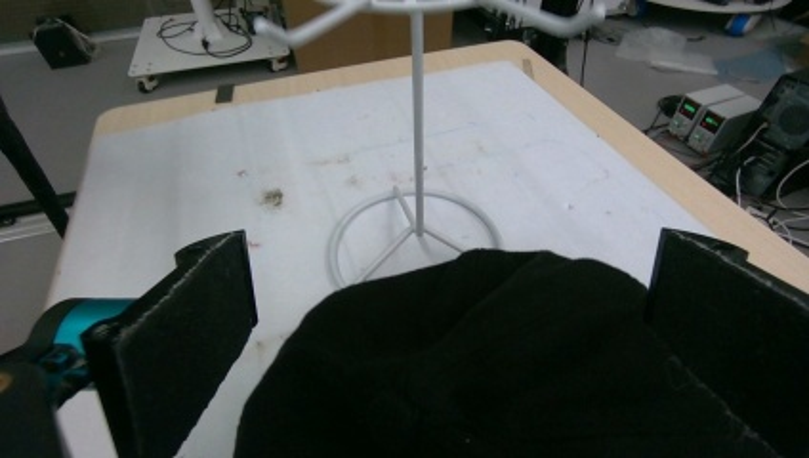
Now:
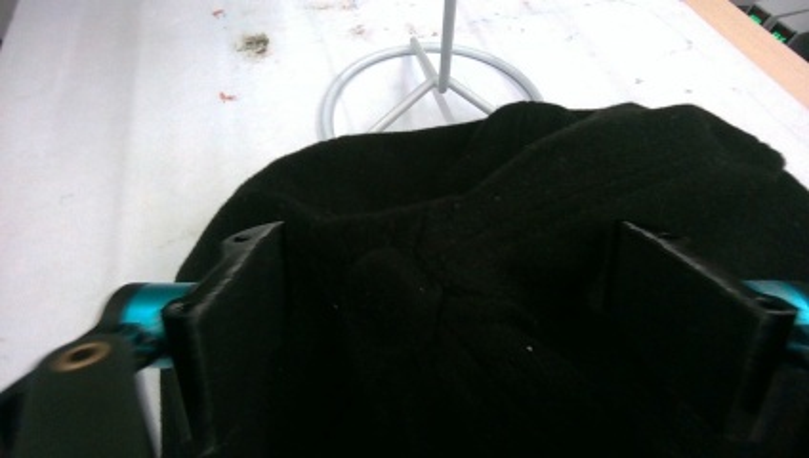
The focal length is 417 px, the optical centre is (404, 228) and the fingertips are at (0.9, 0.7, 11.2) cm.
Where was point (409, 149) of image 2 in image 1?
[398, 293]
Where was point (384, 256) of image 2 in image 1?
[388, 395]
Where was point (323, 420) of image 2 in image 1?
out of view
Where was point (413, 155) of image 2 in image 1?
[401, 297]
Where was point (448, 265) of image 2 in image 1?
[422, 396]
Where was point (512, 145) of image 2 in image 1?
[469, 288]
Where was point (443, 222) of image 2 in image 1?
[419, 370]
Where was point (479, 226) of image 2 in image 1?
[439, 371]
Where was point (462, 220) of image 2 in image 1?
[429, 369]
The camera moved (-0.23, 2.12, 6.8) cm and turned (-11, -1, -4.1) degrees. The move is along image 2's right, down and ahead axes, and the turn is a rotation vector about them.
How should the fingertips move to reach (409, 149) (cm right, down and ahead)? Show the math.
Same point in image 1: (398, 293)
Lens distortion: small
Without the rotation = (398, 293) rotated by (11, 1, 4.1) degrees = (404, 212)
Parallax in y = 212 - 149 = 63 px
Pixels from centre = 212 - 228 = -16 px
Depth = (focal length * move down - pixels from centre * move ahead) / parallax = (417 * 2.12 - (-16) * 6.8) / 63 = (884.04 - (-108.8)) / 63 = 992.84 / 63 = 15.8 cm
Right of the camera = (x - centre x) * depth / focal length = (409 - 404) * 15.8 / 417 = 0.2 cm
Down from the camera = (y - centre y) * depth / focal length = (149 - 228) * 15.8 / 417 = -3.0 cm
From the fingertips = (right, down, depth) - fingertips = (0.2, -3.0, 15.8) - (0.9, 0.7, 11.2) = (-0.7, -3.7, 4.6) cm
Between the fingers? no
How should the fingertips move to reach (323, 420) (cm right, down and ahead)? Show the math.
Same point in image 1: out of view, so can't triangulate
Depth by eye ~ 10.6 cm
Right of the camera = (x - centre x) * depth / focal length = (323 - 404) * 10.6 / 417 = -2.1 cm
Down from the camera = (y - centre y) * depth / focal length = (420 - 228) * 10.6 / 417 = 4.9 cm
From the fingertips = (right, down, depth) - fingertips = (-2.1, 4.9, 10.6) - (0.9, 0.7, 11.2) = (-3.0, 4.2, -0.6) cm
Between the fingers? no
